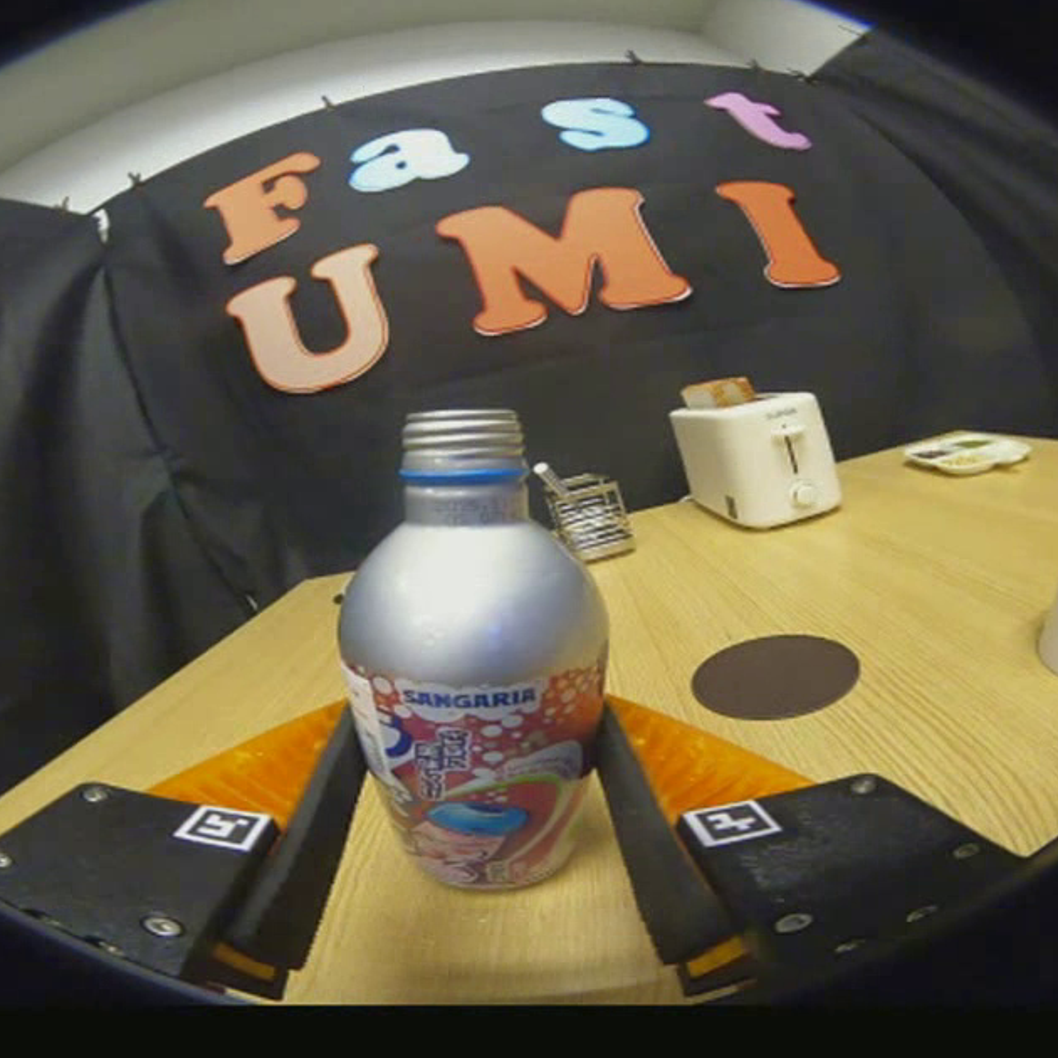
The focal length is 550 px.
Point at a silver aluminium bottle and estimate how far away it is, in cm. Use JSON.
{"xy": [472, 627], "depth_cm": 9.7}
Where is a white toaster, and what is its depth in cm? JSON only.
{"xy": [758, 459], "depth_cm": 50.2}
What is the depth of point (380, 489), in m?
0.96
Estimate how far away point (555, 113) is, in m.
0.71
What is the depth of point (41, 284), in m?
0.72
